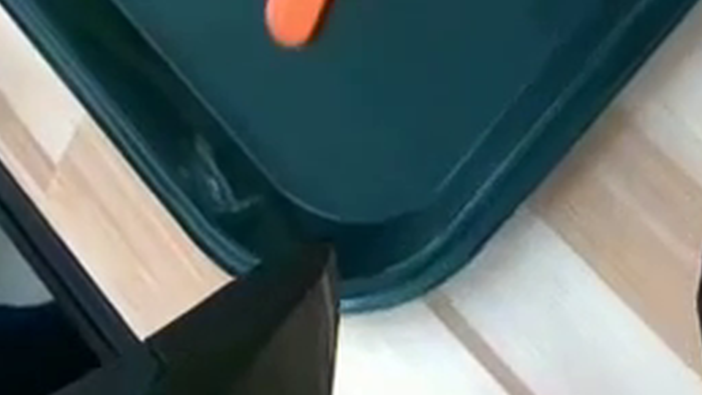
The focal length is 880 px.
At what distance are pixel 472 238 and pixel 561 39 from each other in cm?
5.4

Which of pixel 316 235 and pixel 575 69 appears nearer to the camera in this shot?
pixel 575 69

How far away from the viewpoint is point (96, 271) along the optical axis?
13.00 inches

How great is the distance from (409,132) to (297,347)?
0.16 metres

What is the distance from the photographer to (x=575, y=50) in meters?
0.21

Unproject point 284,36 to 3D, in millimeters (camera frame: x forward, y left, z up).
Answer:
(261, 19, 47)

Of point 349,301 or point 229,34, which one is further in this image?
point 229,34

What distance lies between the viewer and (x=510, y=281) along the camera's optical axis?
0.24 meters

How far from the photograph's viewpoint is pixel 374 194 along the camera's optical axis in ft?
0.84

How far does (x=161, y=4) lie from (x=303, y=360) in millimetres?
218

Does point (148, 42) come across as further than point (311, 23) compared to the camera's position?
Yes

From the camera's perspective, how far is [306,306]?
0.09m

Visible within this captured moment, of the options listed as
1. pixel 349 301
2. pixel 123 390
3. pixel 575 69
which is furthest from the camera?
pixel 349 301

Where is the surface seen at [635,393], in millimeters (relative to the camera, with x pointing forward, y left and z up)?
(222, -72, -49)

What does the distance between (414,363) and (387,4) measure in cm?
10.2

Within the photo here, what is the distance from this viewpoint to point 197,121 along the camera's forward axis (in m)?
0.28

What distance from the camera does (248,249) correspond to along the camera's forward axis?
0.26 meters

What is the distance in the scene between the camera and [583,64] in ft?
0.64

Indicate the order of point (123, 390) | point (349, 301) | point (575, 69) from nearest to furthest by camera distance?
1. point (123, 390)
2. point (575, 69)
3. point (349, 301)

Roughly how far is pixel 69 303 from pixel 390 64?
0.17 meters

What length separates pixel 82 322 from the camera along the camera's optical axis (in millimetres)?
342

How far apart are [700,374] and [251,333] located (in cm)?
16.4

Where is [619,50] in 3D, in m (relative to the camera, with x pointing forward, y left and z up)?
(0.188, -0.059, 0.032)
